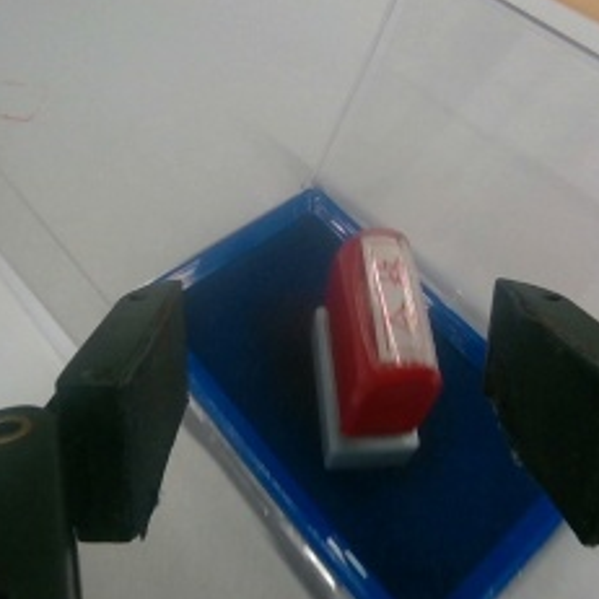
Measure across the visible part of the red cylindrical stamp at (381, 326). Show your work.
Physical span ≈ 5.1 cm
Opposite edges: (370, 232), (394, 430)
Apparent span = √((394 - 370)² + (430 - 232)²) = 199 px
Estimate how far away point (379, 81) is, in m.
0.272
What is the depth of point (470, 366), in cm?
17.3
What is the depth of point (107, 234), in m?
0.215
